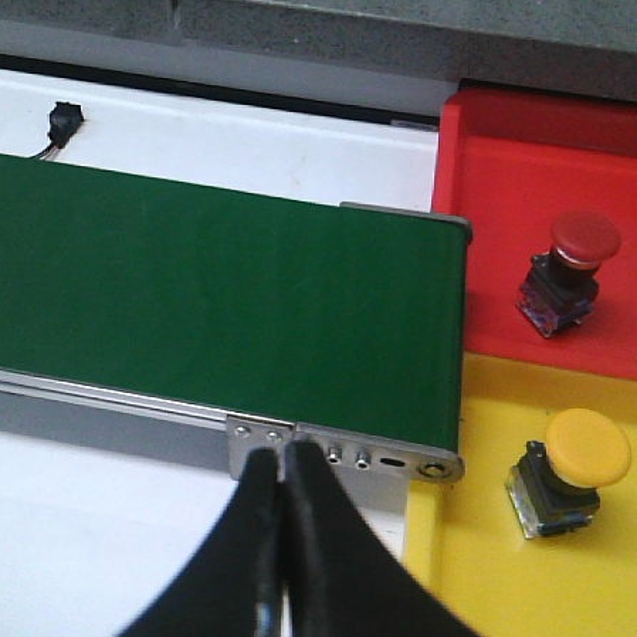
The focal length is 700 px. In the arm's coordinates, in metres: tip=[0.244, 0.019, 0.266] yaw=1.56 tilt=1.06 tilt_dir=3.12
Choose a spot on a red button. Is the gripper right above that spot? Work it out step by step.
Red button: at (586, 237)
Spot straight below the gripper: below the image
Offset right in the image ~ 0.168 m
Offset up in the image ~ 0.233 m
Image right, in the arm's axes = (cos(yaw), sin(yaw)) = (cos(1.56), sin(1.56)) = (0.011, 1.000)
Image up, in the arm's axes = (-sin(yaw), cos(yaw)) = (-1.000, 0.011)
Move = offset right * image right + offset up * image up = 0.168 * (0.011, 1.000) + 0.233 * (-1.000, 0.011) = (-0.231, 0.171) m
Target = tip + move = (0.244, 0.019) + (-0.231, 0.171) = (0.013, 0.190) m
Distance to move = sqrt((-0.231)**2 + 0.171**2) = 0.287 m
Lined up (within 0.02 m)? 0.287 >= 0.02, so no
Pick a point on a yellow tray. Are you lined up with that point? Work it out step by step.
Yellow tray: at (636, 588)
Spot straight below the gripper: below the image
Offset right in the image ~ 0.173 m
Offset up in the image ~ 0.069 m
Image right, in the arm's axes = (cos(yaw), sin(yaw)) = (cos(1.56), sin(1.56)) = (0.011, 1.000)
Image up, in the arm's axes = (-sin(yaw), cos(yaw)) = (-1.000, 0.011)
Move = offset right * image right + offset up * image up = 0.173 * (0.011, 1.000) + 0.069 * (-1.000, 0.011) = (-0.067, 0.174) m
Target = tip + move = (0.244, 0.019) + (-0.067, 0.174) = (0.177, 0.193) m
Distance to move = sqrt((-0.067)**2 + 0.174**2) = 0.186 m
Lined up (within 0.02 m)? 0.186 >= 0.02, so no
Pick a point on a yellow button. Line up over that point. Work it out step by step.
Yellow button: at (589, 453)
Spot straight below the gripper: below the image
Offset right in the image ~ 0.135 m
Offset up in the image ~ 0.103 m
Image right, in the arm's axes = (cos(yaw), sin(yaw)) = (cos(1.56), sin(1.56)) = (0.011, 1.000)
Image up, in the arm's axes = (-sin(yaw), cos(yaw)) = (-1.000, 0.011)
Move = offset right * image right + offset up * image up = 0.135 * (0.011, 1.000) + 0.103 * (-1.000, 0.011) = (-0.102, 0.136) m
Target = tip + move = (0.244, 0.019) + (-0.102, 0.136) = (0.142, 0.155) m
Distance to move = sqrt((-0.102)**2 + 0.136**2) = 0.170 m
Lined up before moving (within 0.02 m)? 0.170 >= 0.02, so no
